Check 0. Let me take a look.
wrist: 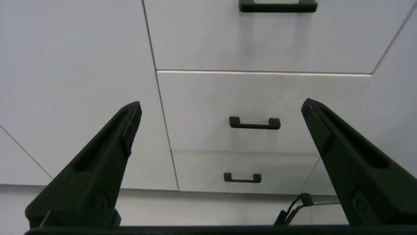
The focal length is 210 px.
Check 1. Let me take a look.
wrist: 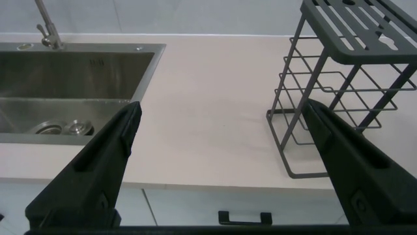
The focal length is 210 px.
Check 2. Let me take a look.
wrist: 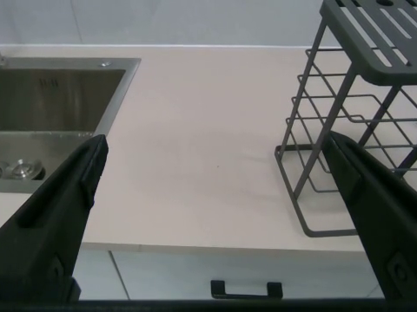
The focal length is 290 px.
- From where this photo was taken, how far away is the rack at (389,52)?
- 8.6 in
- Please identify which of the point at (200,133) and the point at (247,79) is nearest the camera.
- the point at (200,133)
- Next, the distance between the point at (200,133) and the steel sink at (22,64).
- 18.2 in
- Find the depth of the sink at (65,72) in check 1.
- 25.3 in
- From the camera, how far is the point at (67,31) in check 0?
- 12.1 in
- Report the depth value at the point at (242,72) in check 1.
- 20.6 in
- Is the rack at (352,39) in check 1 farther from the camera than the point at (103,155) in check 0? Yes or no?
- yes
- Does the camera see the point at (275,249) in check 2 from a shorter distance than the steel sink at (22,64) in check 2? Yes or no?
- yes
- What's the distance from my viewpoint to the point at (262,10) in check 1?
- 25.2 in
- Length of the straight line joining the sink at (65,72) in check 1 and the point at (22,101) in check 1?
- 7.5 in
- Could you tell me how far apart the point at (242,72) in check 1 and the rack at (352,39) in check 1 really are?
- 12.5 in
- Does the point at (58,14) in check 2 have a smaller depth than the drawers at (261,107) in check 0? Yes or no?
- no
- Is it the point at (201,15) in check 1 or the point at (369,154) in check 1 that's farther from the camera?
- the point at (201,15) in check 1
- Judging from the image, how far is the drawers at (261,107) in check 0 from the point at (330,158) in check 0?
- 12.2 in
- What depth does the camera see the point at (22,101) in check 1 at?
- 26.9 in
